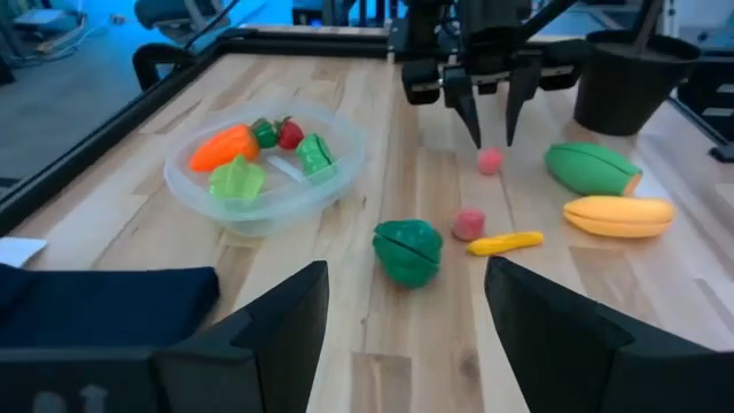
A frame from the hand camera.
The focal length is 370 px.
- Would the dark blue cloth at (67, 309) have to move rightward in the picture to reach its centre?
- yes
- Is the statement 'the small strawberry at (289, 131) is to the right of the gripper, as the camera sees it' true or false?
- false
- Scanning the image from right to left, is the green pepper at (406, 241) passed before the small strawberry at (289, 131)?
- yes
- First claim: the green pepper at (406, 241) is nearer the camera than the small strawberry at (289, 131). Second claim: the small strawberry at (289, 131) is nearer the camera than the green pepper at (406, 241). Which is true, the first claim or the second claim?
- the first claim
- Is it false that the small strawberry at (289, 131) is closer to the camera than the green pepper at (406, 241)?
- yes
